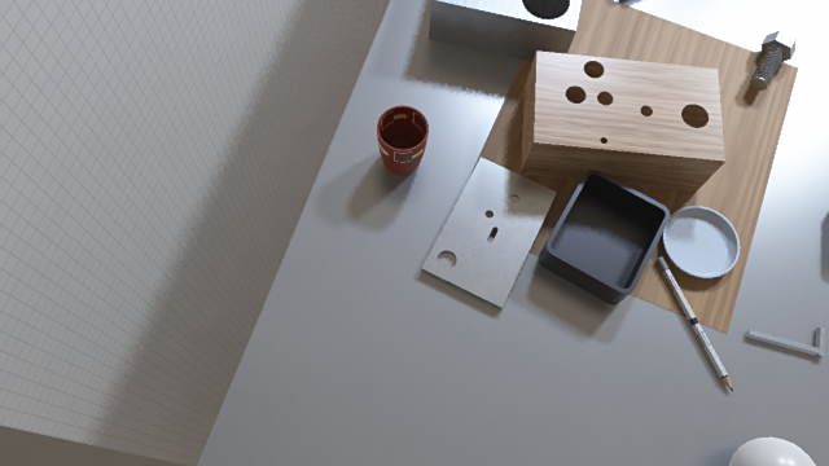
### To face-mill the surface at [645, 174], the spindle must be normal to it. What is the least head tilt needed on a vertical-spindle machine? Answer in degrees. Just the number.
90

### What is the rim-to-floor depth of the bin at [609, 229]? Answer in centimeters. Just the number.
3.4

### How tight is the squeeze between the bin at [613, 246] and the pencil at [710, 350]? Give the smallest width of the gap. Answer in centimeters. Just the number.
1.1

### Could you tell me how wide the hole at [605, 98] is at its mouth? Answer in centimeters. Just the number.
1.6

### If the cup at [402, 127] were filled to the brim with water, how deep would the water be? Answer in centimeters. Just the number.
5.7

